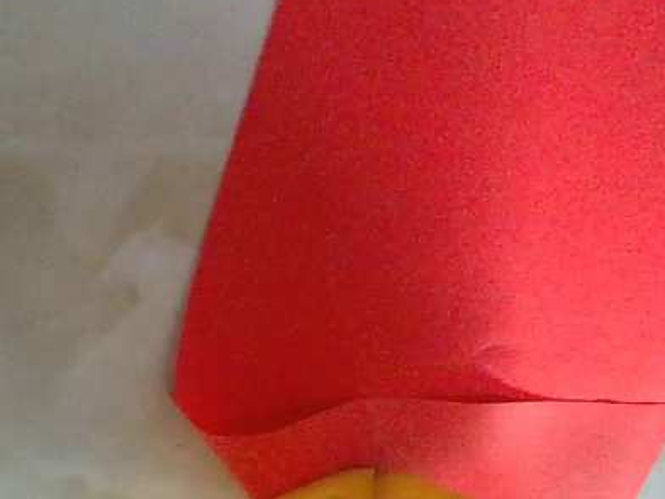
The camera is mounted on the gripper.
the sheet seen at (516, 155) range from camera: 0.079 meters.
the spot at (206, 428) camera depth: 0.075 meters.
the spot at (430, 229) depth from viewpoint: 0.078 meters.
range to the spot at (280, 308): 0.073 meters.
the spot at (582, 330) z distance from camera: 0.099 meters.
the spot at (311, 263) observed depth: 0.072 meters.
the spot at (122, 316) range from camera: 0.066 meters.
the spot at (516, 56) depth: 0.072 meters.
